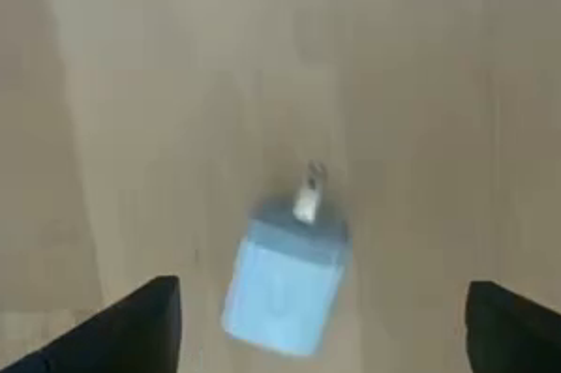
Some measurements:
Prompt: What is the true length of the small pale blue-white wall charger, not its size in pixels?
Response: Approximately 61mm

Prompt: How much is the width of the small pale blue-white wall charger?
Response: Approximately 30mm

